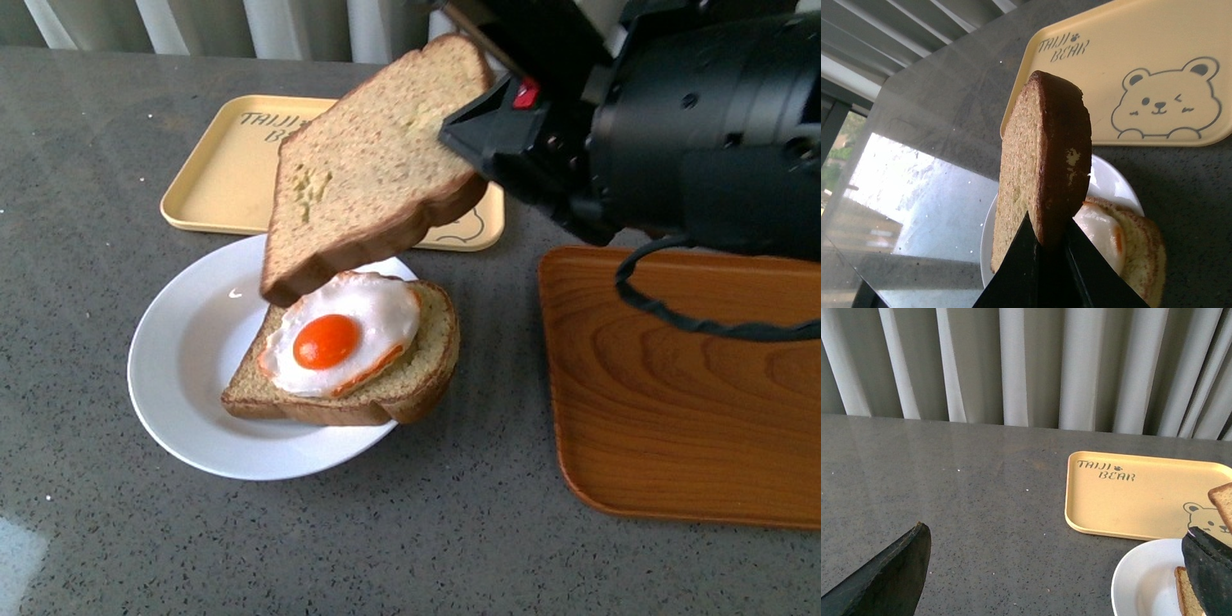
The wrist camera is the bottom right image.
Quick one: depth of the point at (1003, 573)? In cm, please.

38.1 centimetres

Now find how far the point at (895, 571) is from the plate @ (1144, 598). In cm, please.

33.8 centimetres

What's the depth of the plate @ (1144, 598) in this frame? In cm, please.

34.5 centimetres

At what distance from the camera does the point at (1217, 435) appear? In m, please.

0.696 metres

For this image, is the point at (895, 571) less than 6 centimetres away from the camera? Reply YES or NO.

NO

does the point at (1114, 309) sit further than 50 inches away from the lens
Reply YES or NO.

NO

